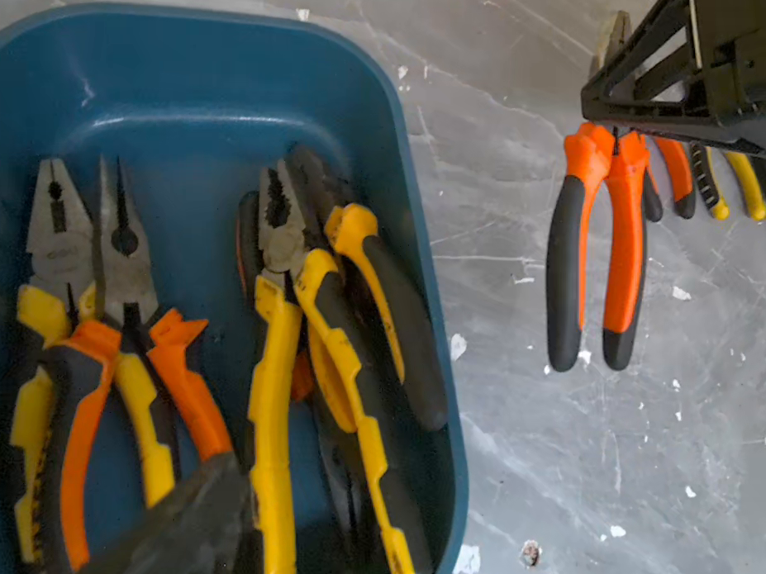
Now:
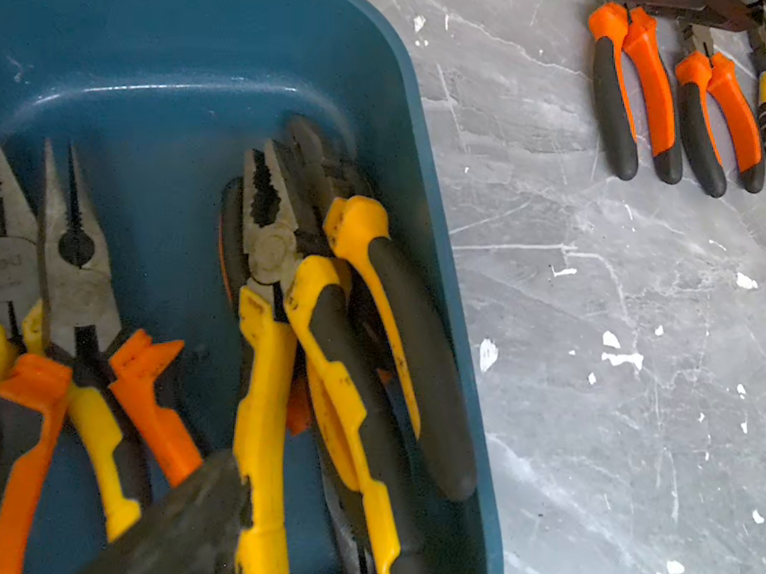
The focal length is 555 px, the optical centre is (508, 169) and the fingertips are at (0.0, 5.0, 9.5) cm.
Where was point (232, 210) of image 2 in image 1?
[248, 216]
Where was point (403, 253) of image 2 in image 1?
[391, 250]
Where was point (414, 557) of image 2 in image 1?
[399, 474]
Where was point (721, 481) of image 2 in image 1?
[658, 460]
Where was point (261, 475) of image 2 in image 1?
[271, 424]
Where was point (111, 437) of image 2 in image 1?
[147, 394]
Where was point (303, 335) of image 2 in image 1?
[309, 310]
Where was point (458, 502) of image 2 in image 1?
[433, 433]
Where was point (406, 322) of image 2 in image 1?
[394, 299]
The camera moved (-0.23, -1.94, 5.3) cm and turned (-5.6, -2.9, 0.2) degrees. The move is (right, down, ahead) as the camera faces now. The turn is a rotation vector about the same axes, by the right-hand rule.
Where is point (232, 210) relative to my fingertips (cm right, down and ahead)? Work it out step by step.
In image 1: (248, 216)
Lens distortion: small
Without the rotation = (248, 216) rotated by (5.6, 2.9, -0.2) degrees = (282, 162)
Parallax in x = 282 - 232 = 50 px
Pixels from centre = 282 - 508 = -226 px
Depth = (focal length * move right - pixels from centre * move ahead) / parallax = (555 * (-0.23) - (-226) * 5.3) / 50 = (-127.65 - (-1197.8)) / 50 = 1070.15 / 50 = 21.4 cm
Right of the camera = (x - centre x) * depth / focal length = (232 - 508) * 21.4 / 555 = -10.6 cm
Down from the camera = (y - centre y) * depth / focal length = (210 - 169) * 21.4 / 555 = 1.6 cm
Offset = (right, down, depth) - fingertips = (-10.6, 1.6, 21.4) - (0.0, 5.0, 9.5) = (-10.6, -3.4, 11.9) cm
Is that point where the fingertips would close? no
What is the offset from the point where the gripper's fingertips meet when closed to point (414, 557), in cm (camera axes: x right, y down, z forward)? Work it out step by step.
In image 1: (399, 474)
Lens distortion: small
Without the rotation = (399, 474) rotated by (5.6, 2.9, -0.2) degrees = (433, 405)
Parallax in y = 405 - 557 = -152 px
Pixels from centre = 405 - 169 = 236 px
Depth = (focal length * move down - pixels from centre * move ahead) / parallax = (555 * (-1.94) - 236 * 5.3) / (-152) = (-1076.7 - 1250.8) / (-152) = -2327.5 / (-152) = 15.3 cm
Right of the camera ~ -2.6 cm
Down from the camera ~ 10.0 cm
Offset = (right, down, depth) - fingertips = (-2.6, 10.0, 15.3) - (0.0, 5.0, 9.5) = (-2.6, 5.0, 5.8) cm
Is that point where the fingertips would close? no
